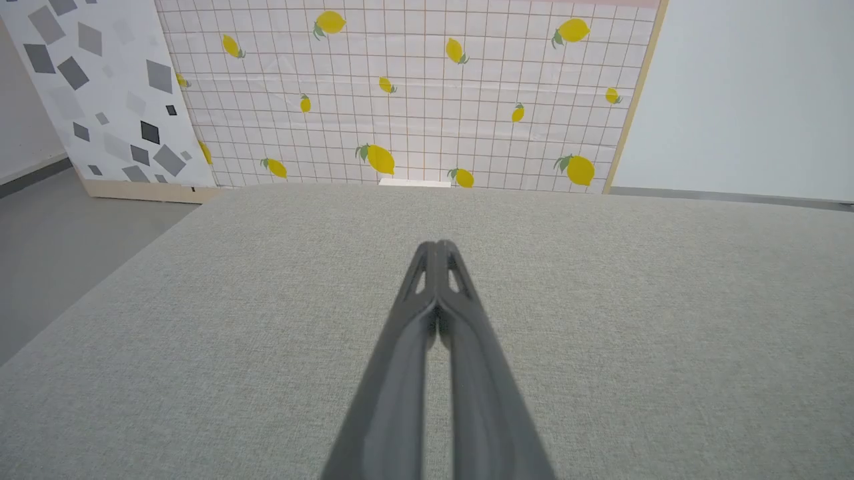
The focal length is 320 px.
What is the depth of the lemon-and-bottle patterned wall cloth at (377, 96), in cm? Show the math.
Actual size ≈ 124.3 cm
Endpoints: (185, 96), (632, 96)
Apparent size = 632 - 185 = 447 px
Depth = focal length · actual size / apparent size = 320 · 124.3 / 447 = 89.0 cm
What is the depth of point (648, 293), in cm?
28.0
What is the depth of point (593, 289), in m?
0.285
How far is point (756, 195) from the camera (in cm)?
109.2
